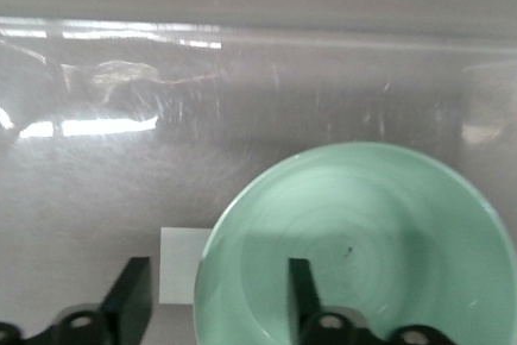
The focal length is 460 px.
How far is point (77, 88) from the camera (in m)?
0.21
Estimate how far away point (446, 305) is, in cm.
19.4
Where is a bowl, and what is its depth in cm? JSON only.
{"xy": [385, 264], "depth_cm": 21.1}
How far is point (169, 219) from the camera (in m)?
0.21
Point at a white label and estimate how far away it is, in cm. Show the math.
Position in the image: (174, 255)
Opposite edges: (182, 305), (186, 227)
Apparent span = √((186 − 182)² + (305 − 227)²) = 78 px
Physical span ≈ 3.6 cm
Distance from the camera = focal length × physical span / apparent span = 460 × 3.6 / 78 = 21.2 cm
